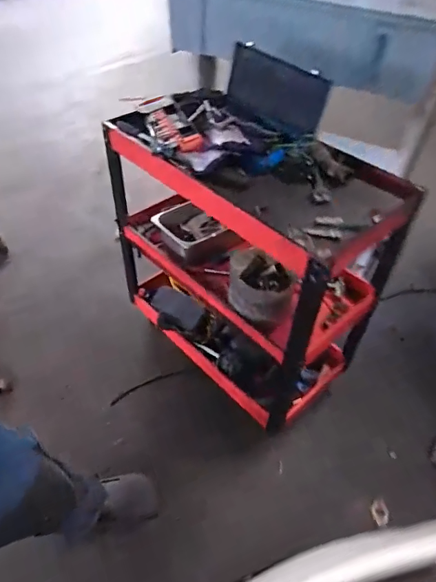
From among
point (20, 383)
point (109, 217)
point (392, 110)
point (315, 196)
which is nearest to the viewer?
point (315, 196)

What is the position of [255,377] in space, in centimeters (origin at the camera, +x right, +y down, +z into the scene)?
(11.1, 25.3, 126.9)

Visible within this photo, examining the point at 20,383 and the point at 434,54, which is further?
the point at 20,383

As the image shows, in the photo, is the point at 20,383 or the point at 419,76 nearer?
the point at 419,76

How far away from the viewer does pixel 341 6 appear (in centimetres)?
105.6

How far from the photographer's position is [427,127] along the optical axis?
49.85 inches

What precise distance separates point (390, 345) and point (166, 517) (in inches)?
39.12

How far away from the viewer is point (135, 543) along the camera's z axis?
3.917 ft

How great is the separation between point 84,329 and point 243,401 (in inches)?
25.82

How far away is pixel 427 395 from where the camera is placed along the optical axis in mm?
1537

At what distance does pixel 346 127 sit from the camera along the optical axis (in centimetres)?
120.0

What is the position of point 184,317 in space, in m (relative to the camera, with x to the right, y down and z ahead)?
(-0.109, 0.085, 1.390)

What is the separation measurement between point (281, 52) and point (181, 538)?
1384 mm

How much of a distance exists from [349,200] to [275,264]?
237 millimetres

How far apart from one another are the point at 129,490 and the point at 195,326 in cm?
51.0

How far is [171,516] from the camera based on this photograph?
125.1cm

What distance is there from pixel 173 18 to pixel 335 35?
476 millimetres

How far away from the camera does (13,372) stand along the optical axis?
138.8 centimetres

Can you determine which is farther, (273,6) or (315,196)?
(273,6)

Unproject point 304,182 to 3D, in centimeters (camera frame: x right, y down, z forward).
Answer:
(19.5, -24.6, 99.3)

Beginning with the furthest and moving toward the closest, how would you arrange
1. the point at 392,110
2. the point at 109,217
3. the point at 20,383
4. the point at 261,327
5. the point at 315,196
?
the point at 109,217
the point at 20,383
the point at 392,110
the point at 261,327
the point at 315,196

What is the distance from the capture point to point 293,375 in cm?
126.3

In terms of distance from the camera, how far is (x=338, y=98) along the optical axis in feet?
3.659
